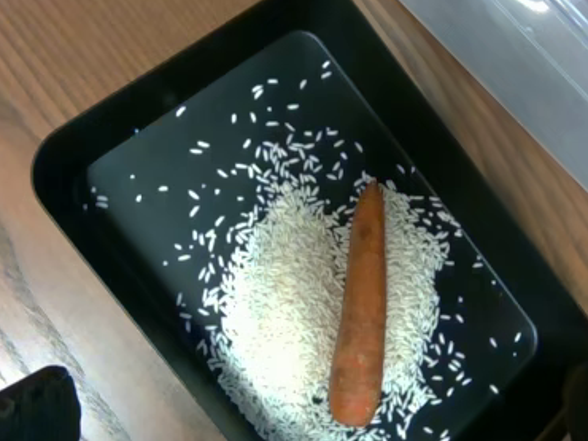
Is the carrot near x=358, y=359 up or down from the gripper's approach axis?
down

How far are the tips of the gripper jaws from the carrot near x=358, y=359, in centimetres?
17.5 cm

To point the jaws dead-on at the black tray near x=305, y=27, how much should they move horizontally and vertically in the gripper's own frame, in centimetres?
left by 0.7 cm, up by 3.4 cm

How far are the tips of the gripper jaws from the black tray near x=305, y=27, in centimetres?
25.1 cm

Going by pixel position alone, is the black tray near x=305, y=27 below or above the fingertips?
above

